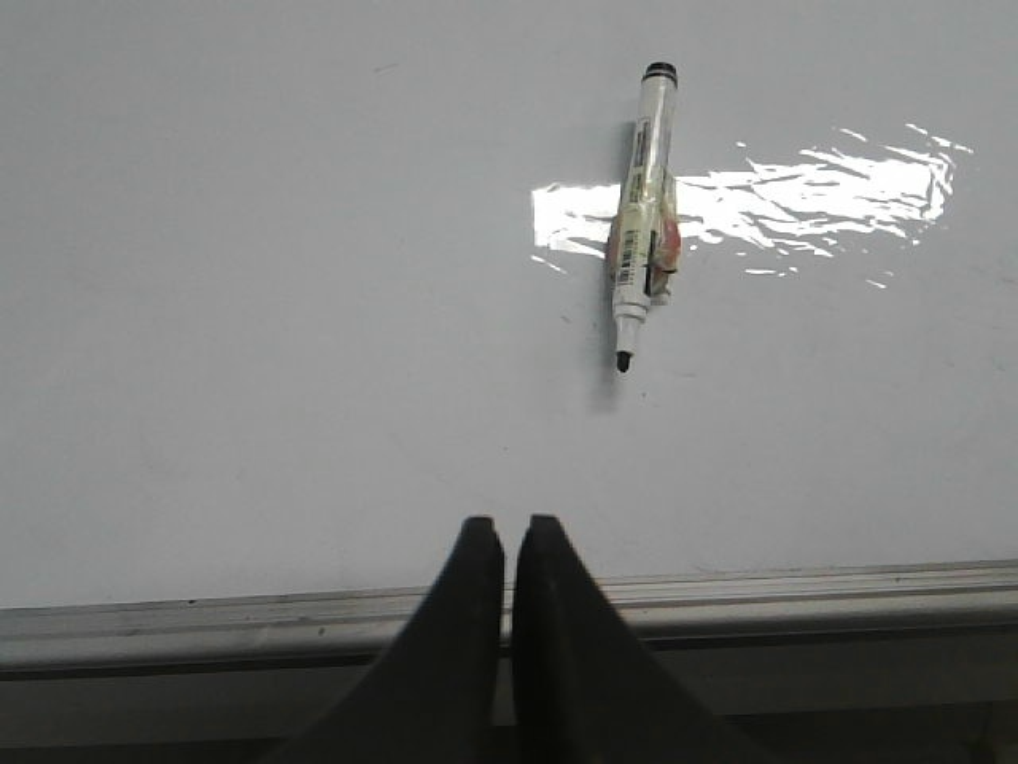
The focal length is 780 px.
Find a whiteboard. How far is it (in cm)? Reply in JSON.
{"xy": [306, 333], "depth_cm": 32.7}
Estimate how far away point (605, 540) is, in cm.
29.9
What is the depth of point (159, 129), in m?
0.360
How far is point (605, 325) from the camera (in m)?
0.327
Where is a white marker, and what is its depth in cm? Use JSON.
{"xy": [644, 191], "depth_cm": 31.9}
